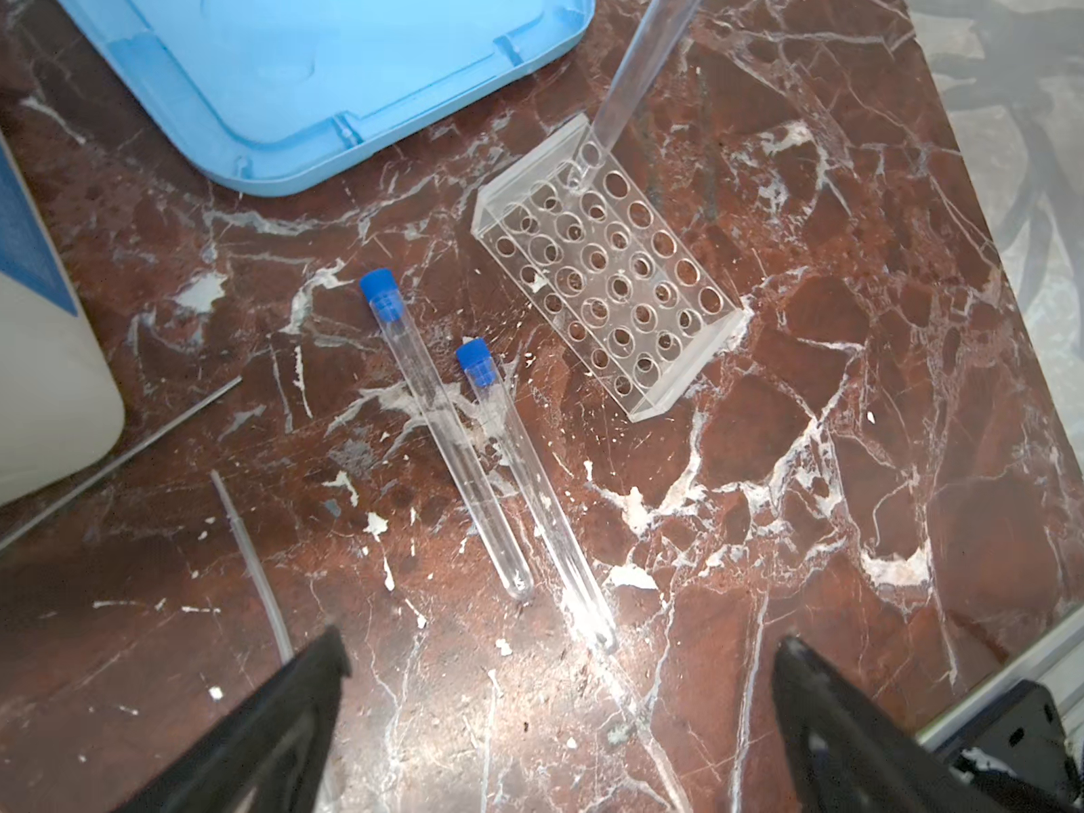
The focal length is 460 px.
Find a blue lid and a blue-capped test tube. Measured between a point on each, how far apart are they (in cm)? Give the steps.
Blue lid: at (280, 89), depth ≈ 22.3 cm
Blue-capped test tube: at (379, 286), depth ≈ 21.7 cm
Gap across the image ≈ 10.5 cm
Depth gap = 22.3 - 21.7 = 0.6 cm
Straight-line distance = sqrt(gap across the image^2 + depth gap^2) = sqrt(10.5^2 + 0.6^2) = 10.5 cm
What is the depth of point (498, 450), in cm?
23.4
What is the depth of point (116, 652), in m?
0.177
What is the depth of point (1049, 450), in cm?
36.3
